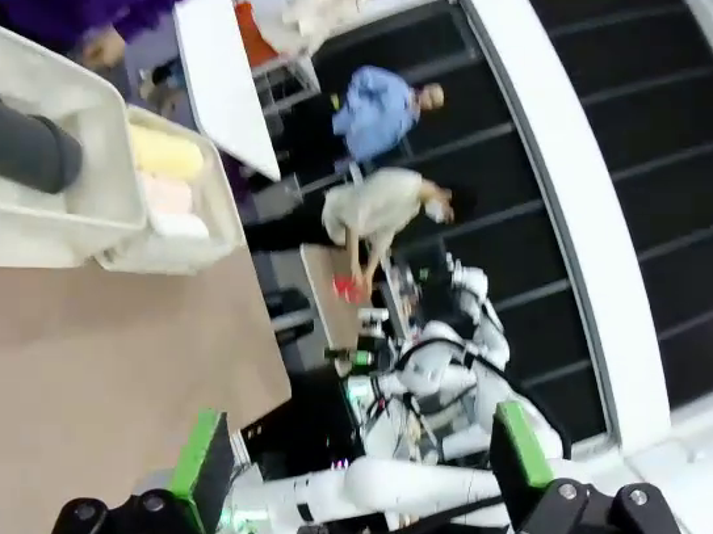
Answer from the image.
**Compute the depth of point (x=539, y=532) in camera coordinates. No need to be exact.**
about 8 centimetres

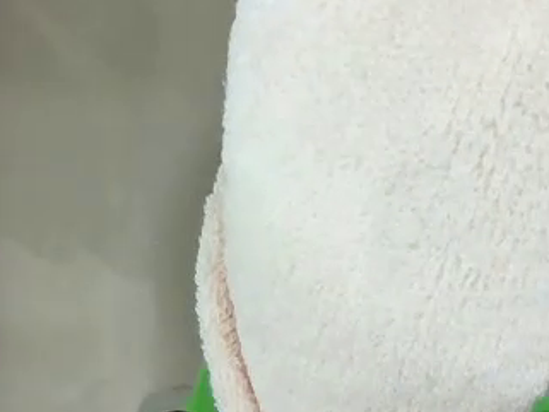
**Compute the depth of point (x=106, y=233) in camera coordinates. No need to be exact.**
about 17 centimetres

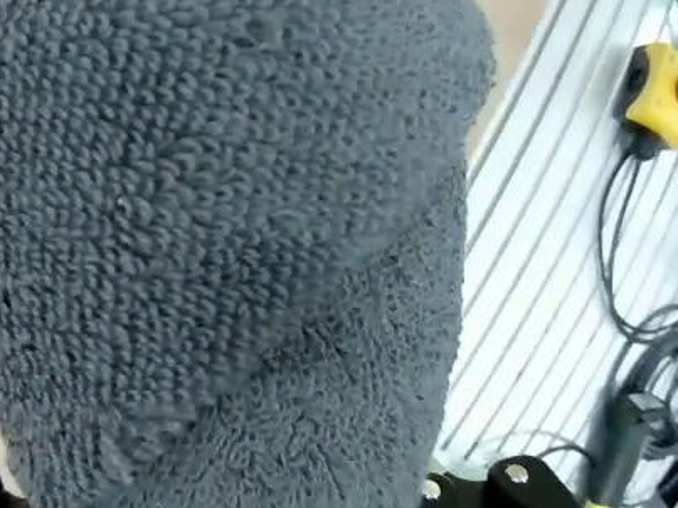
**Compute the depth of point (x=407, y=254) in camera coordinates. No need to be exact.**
about 8 centimetres

